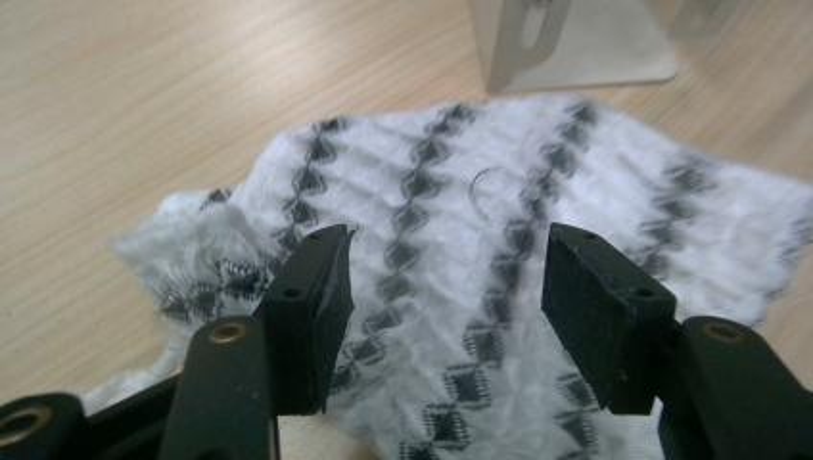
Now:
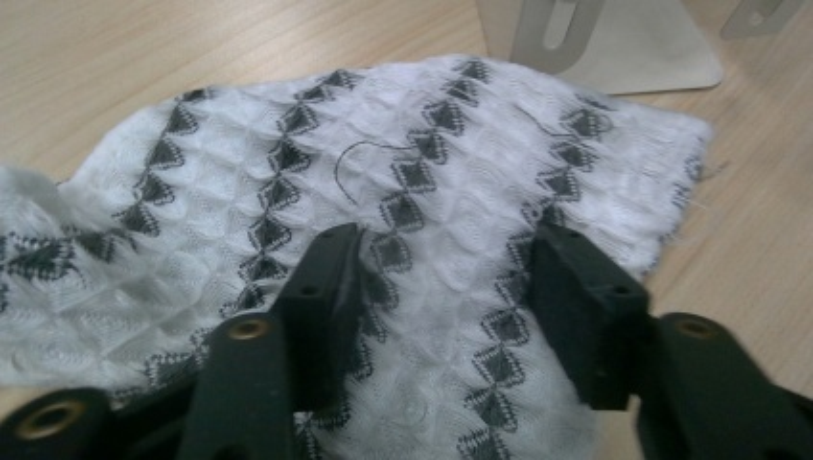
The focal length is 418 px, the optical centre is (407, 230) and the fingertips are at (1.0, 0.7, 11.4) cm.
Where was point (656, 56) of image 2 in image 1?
[621, 53]
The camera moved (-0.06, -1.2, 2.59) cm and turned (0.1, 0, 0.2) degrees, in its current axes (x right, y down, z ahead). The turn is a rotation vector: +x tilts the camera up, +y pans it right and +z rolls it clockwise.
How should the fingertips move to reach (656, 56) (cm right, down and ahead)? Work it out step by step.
In image 1: (621, 53)
Lens distortion: small
Corrected for the turn = (621, 53) rotated by (-0.1, 0, -0.2) degrees = (620, 53)
Shift in x = 620 - 656 = -36 px
Pixels from centre = 620 - 407 = 213 px
Depth = (focal length · move right - pixels from centre · move ahead) / shift = (418 · (-0.06) - 213 · 2.59) / (-36) = (-25.08 - 551.67) / (-36) = -576.75 / (-36) = 16.0 cm
Right of the camera ≈ 9.7 cm
Down from the camera ≈ -6.7 cm
Offset = (right, down, depth) - fingertips = (9.7, -6.7, 16.0) - (1.0, 0.7, 11.4) = (8.7, -7.4, 4.6) cm
Would closing now pinch that exact spot? no
